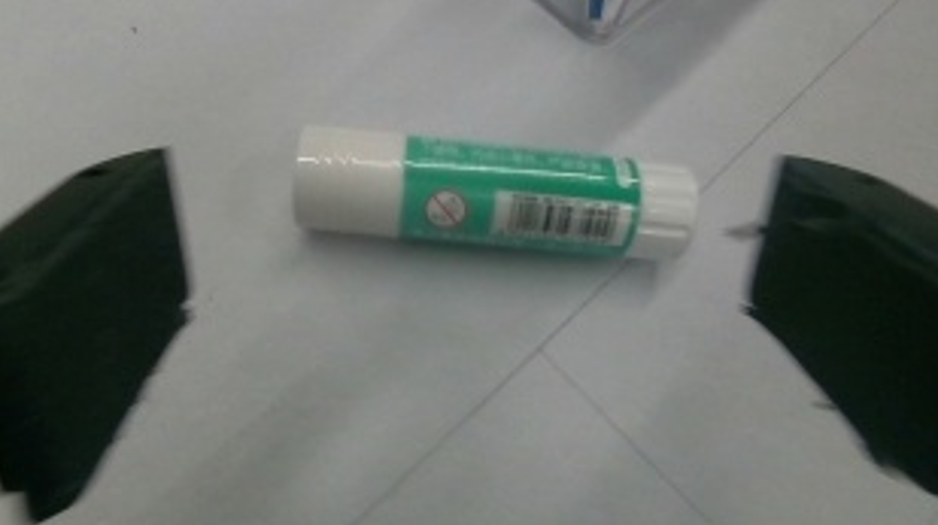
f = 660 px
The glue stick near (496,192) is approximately 0.024 meters in width.
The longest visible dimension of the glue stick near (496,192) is 0.095 meters.
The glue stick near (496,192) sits 0.153 meters from the camera.
